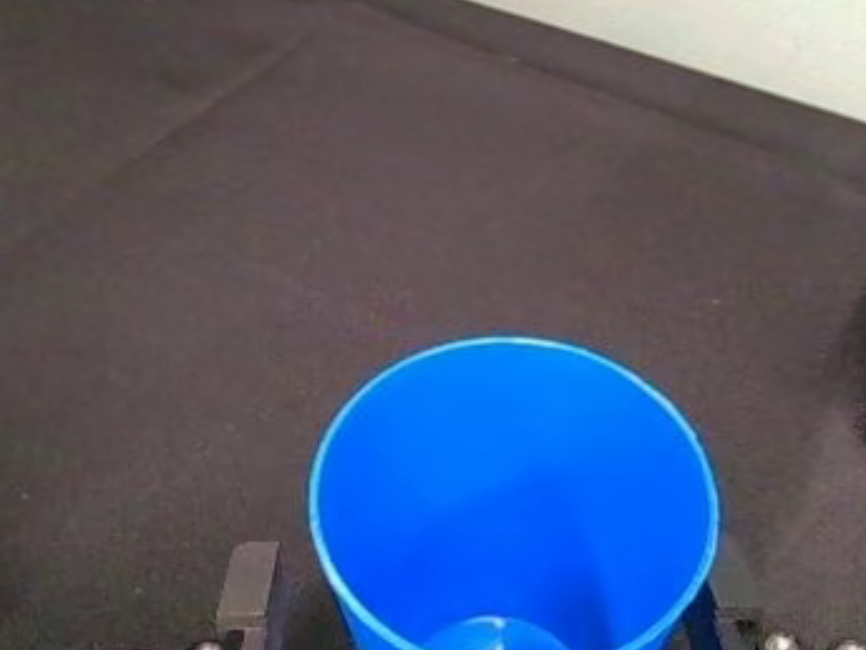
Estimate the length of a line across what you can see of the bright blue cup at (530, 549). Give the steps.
Physical span ≈ 6.4 cm
Edge pixels: (349, 624), (710, 477)
Span in pixels = √((710 − 349)² + (624 − 477)²) = 390 px
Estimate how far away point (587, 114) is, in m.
0.374
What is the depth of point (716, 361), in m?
0.282
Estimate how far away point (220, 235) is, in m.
0.328
